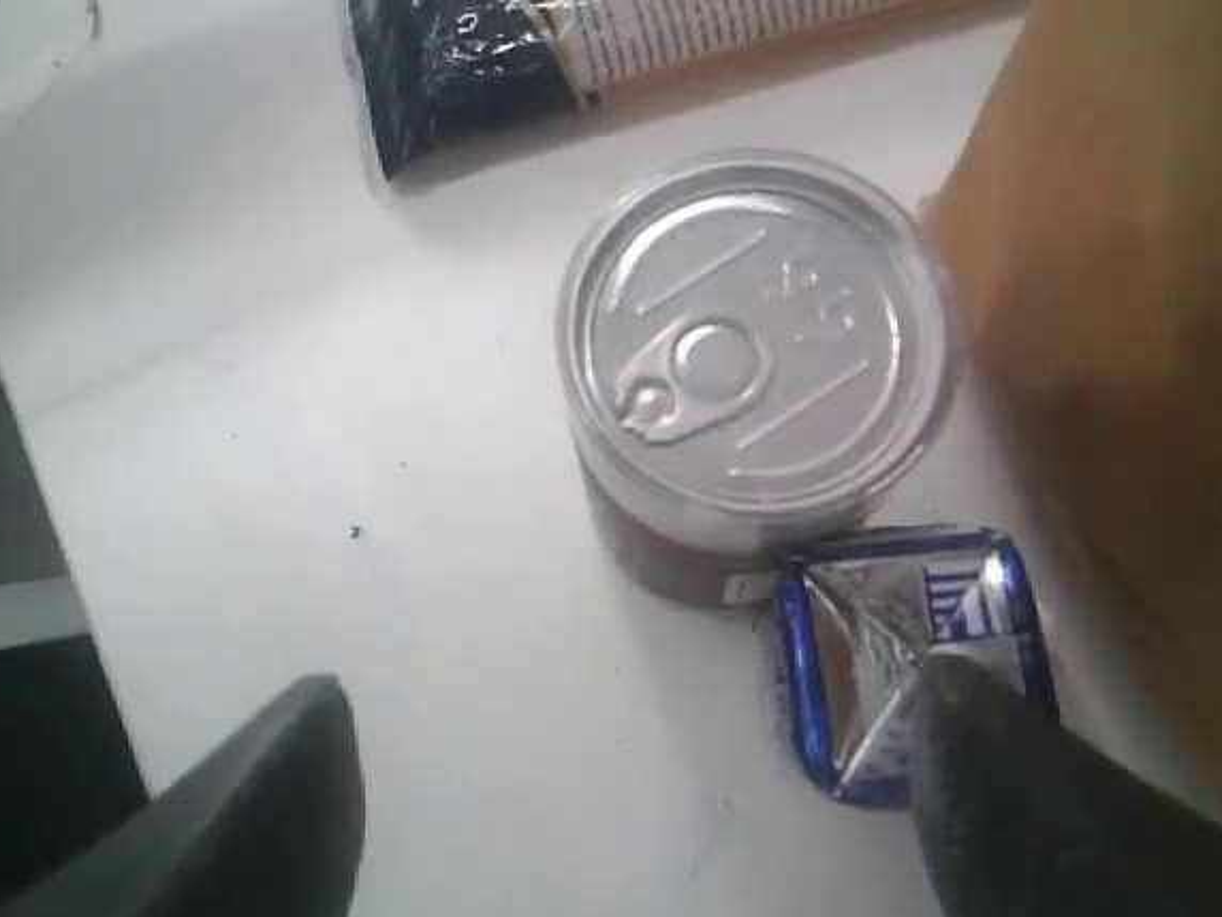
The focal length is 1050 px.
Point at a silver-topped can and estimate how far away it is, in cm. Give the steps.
Position in the image: (755, 311)
Edge pixels: (583, 463), (923, 241)
Size in pixels = √((923 − 583)² + (463 − 241)²) = 406 px
True size ≈ 7.6 cm
Depth = focal length × true size / size in pixels = 1050 × 7.6 / 406 = 19.7 cm
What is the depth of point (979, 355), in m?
0.277
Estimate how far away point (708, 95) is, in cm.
34.7
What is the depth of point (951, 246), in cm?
28.1
